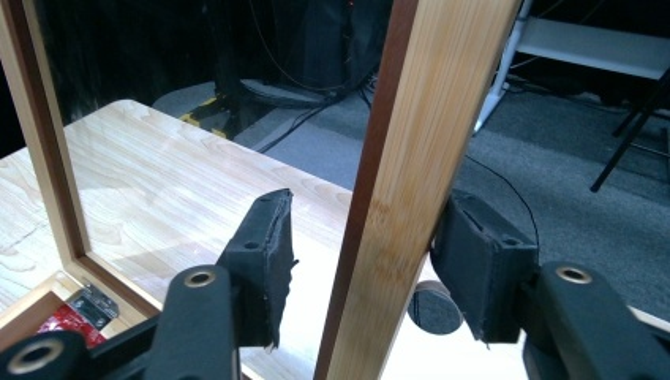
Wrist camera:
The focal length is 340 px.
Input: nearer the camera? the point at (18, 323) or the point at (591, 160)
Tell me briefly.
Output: The point at (18, 323) is closest.
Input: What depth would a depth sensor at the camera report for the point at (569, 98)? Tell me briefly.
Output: About 1.71 meters.
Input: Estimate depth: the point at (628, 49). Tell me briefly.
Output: Close to 1.36 meters.
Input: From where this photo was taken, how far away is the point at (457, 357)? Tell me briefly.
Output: Its depth is about 0.27 meters.
